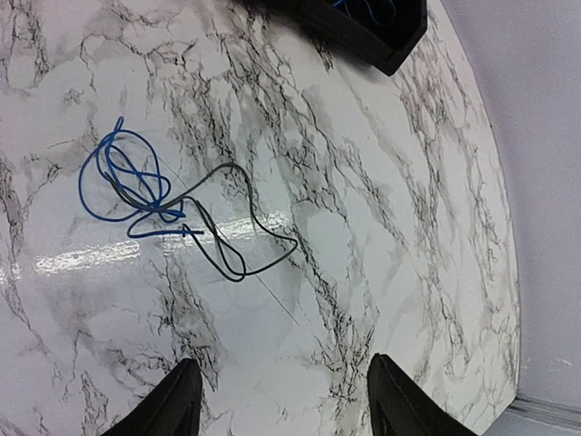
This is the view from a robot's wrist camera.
the depth at point (355, 345)? No need to be exact. -> 27 centimetres
Could you estimate how far point (357, 415) is from the camera? No need to be exact. -> 26 centimetres
Q: distance between point (109, 50) and point (357, 415)? No need to be exact. -> 40 centimetres
What's the distance to point (109, 50) from the camera position? No need to be exact. -> 21 centimetres
